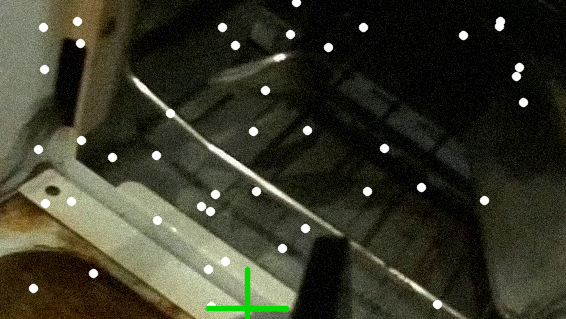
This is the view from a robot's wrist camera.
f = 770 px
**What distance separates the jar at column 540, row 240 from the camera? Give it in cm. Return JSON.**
{"result_cm": 22.1}

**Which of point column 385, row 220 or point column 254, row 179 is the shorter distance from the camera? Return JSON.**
{"result": "point column 254, row 179"}

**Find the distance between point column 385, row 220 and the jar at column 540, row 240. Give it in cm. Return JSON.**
{"result_cm": 8.5}

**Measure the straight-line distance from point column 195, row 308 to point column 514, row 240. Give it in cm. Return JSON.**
{"result_cm": 10.0}

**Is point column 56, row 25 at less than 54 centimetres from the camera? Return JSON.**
{"result": true}

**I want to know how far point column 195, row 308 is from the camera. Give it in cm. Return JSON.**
{"result_cm": 24.0}

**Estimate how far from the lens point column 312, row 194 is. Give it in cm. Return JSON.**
{"result_cm": 29.6}

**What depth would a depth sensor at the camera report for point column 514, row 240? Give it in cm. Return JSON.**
{"result_cm": 23.4}

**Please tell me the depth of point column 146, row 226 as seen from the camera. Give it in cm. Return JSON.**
{"result_cm": 25.2}

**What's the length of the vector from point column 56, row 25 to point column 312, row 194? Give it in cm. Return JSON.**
{"result_cm": 11.5}

